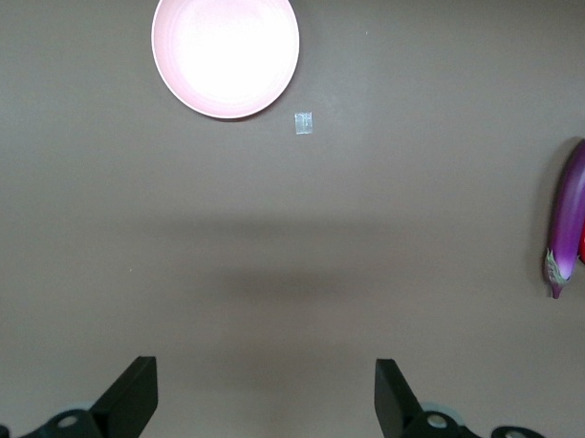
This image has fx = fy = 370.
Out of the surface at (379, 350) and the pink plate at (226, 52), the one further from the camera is the surface at (379, 350).
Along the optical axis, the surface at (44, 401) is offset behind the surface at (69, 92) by 8.2 centimetres.
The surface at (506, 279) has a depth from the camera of 58.5 centimetres.
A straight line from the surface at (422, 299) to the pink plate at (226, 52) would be 47.4 centimetres long.
